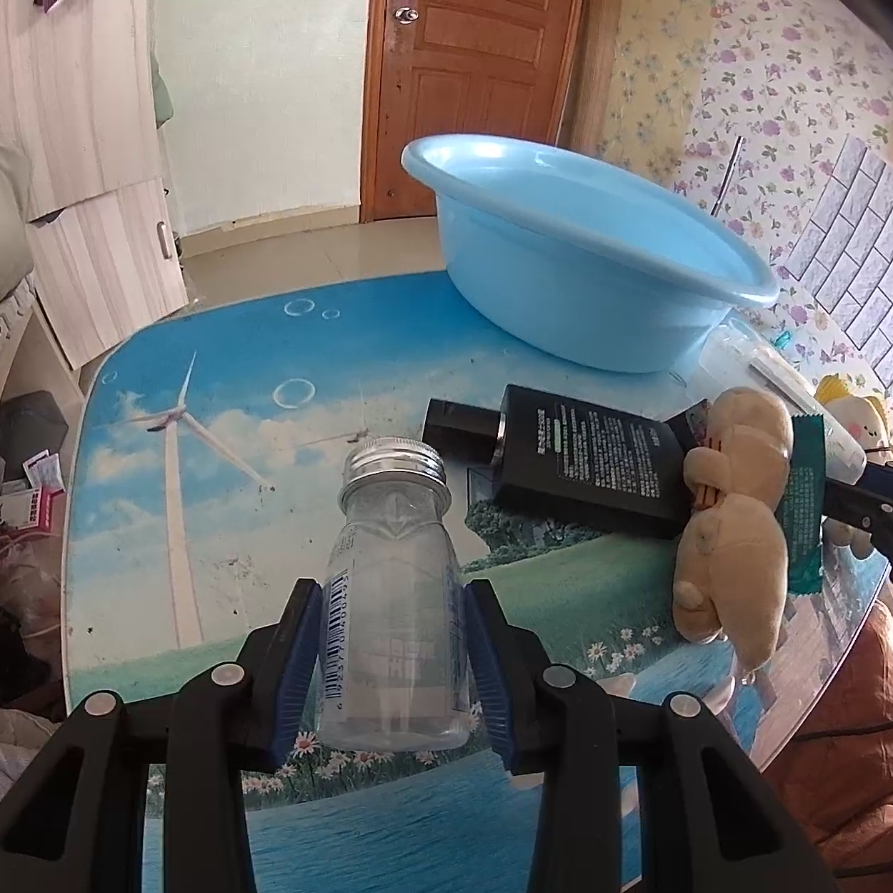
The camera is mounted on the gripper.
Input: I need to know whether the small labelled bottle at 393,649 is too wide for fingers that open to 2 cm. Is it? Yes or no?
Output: Yes
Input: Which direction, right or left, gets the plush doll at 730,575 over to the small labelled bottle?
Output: Left
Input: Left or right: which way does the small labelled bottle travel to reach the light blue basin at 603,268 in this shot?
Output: Right
